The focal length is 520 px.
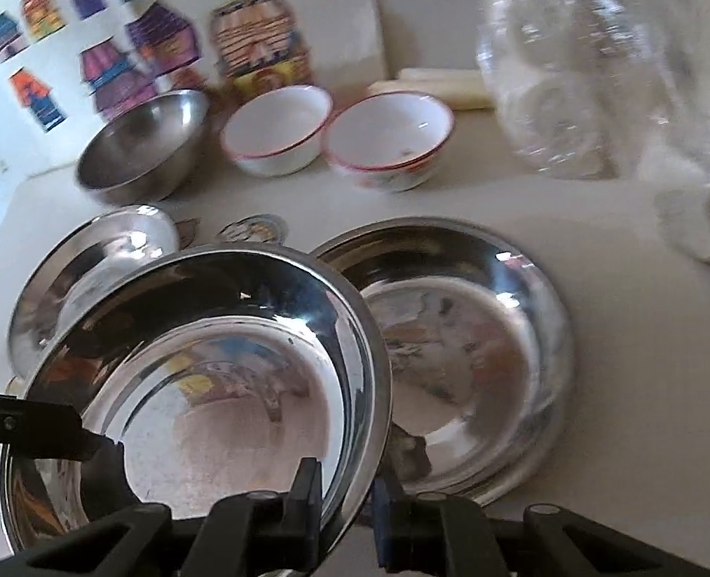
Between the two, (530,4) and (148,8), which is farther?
(148,8)

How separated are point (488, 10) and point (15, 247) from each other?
0.47 metres

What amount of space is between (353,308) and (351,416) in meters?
0.03

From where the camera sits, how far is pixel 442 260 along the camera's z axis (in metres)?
0.28

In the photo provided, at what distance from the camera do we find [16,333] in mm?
339

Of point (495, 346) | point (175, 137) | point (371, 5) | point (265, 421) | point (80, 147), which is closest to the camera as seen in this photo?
point (265, 421)

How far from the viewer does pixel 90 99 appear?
446mm

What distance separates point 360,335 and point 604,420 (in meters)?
0.14

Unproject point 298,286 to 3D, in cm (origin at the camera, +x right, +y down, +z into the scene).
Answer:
(-1.9, -0.1, 17.9)

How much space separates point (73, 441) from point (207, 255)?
0.09 metres

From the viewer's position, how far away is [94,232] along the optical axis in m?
0.39

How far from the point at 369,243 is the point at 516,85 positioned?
0.14 meters

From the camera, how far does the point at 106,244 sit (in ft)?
1.27

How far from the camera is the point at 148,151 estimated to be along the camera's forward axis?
42.4cm

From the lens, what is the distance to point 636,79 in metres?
0.25

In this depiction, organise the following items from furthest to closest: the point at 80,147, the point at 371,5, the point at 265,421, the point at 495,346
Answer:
the point at 80,147 > the point at 371,5 > the point at 495,346 > the point at 265,421

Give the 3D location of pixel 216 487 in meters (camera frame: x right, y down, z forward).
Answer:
(-0.048, 0.069, 0.168)

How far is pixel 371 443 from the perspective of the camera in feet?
0.44

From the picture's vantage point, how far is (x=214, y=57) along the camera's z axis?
40.8cm

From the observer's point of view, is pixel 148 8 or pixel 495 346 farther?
pixel 148 8

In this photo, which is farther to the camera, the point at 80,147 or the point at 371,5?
the point at 80,147

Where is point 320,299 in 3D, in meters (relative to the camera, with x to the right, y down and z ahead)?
(-0.011, 0.004, 0.174)

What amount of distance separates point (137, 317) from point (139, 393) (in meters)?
0.03
